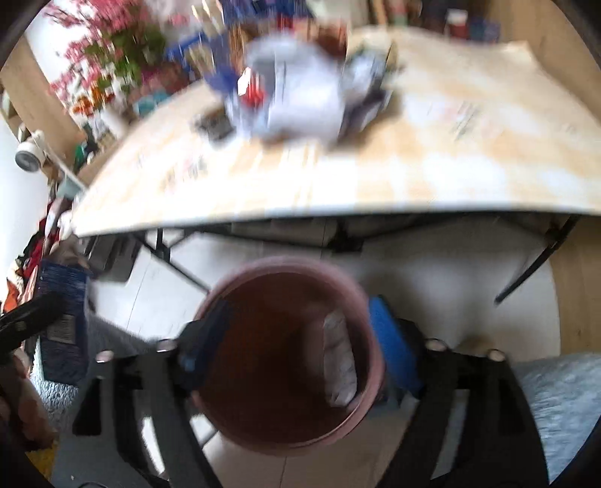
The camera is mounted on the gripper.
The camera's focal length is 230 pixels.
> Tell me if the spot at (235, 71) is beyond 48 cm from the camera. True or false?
False.
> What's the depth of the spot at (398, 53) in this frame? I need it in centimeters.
27.1 cm.
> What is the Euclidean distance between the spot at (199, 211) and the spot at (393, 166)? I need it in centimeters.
14.6 cm.
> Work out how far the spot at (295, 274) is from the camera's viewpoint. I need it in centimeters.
32.0 cm.
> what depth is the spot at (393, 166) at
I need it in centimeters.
13.7 cm.
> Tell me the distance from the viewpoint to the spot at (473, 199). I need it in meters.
0.107 m.
